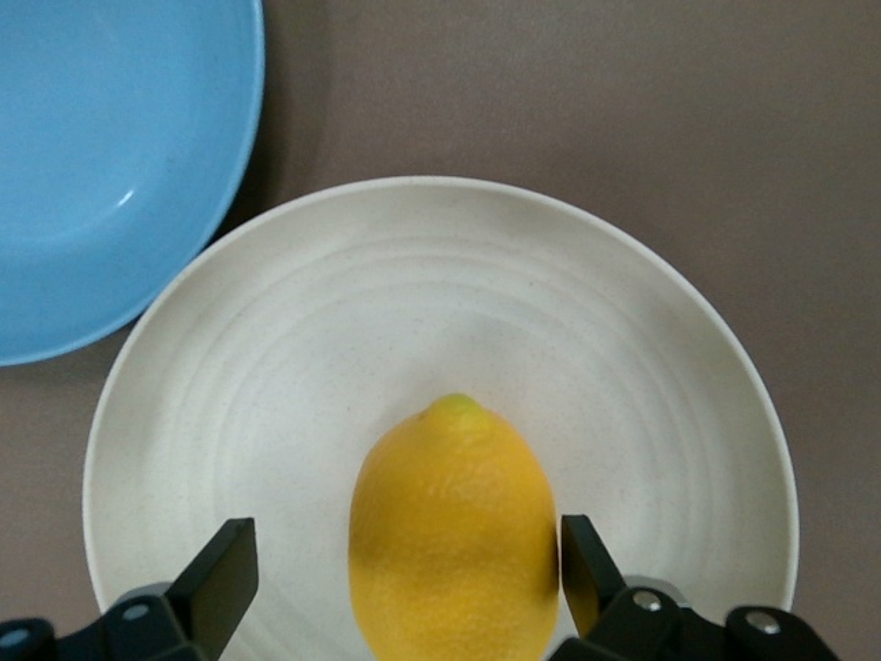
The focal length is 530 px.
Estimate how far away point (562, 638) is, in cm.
18.1
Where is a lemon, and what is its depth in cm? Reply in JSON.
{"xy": [454, 530], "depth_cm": 13.4}
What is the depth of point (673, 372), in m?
0.166
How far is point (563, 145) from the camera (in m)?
0.178
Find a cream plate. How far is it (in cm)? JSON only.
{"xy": [661, 358], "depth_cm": 16.6}
